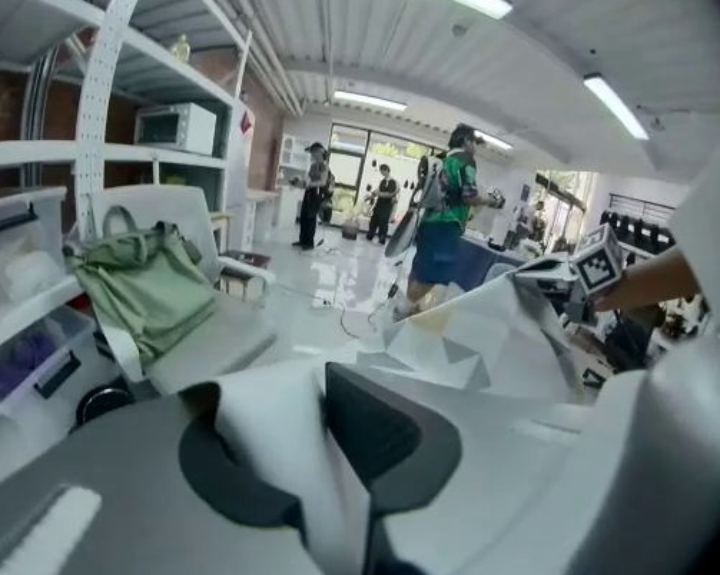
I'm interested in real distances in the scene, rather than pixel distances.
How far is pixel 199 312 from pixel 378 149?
5.102 m

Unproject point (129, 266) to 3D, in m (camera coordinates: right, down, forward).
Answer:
(-0.659, -0.044, 0.405)

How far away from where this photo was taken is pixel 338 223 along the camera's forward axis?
5.181 m

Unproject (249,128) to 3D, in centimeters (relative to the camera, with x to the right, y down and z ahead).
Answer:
(-84.5, -129.7, 130.7)

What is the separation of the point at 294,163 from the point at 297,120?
44.68 inches

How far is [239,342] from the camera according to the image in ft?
2.043

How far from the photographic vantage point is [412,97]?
2856 mm

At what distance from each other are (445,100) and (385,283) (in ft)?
9.769

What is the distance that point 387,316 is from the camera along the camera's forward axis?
1998 millimetres

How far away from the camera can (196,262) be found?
2.239 feet

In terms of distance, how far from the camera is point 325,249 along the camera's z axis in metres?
3.333

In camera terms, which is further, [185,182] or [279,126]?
[279,126]

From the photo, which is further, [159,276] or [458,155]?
[458,155]

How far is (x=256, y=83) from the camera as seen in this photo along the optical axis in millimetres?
2088

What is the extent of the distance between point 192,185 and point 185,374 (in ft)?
4.321

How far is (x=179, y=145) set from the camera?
698 mm

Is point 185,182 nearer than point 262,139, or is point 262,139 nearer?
point 185,182

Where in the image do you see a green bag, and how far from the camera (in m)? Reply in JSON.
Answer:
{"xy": [151, 286], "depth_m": 0.453}
